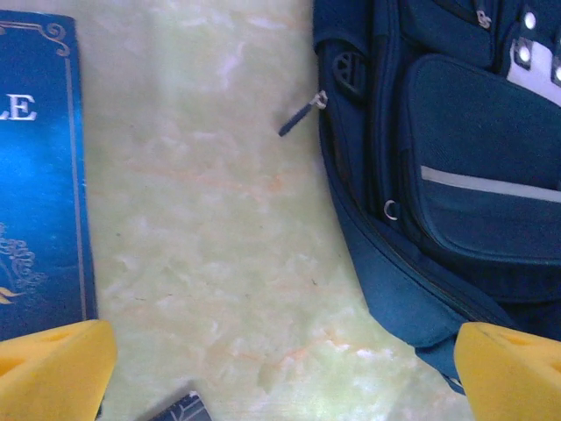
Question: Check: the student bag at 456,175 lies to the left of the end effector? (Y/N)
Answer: N

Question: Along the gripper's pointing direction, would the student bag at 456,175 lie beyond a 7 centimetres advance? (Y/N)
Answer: Y

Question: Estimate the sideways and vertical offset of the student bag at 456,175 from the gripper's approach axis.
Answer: right by 12.3 centimetres; down by 2.7 centimetres

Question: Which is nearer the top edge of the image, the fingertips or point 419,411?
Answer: the fingertips

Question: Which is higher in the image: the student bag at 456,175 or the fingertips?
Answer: the student bag at 456,175

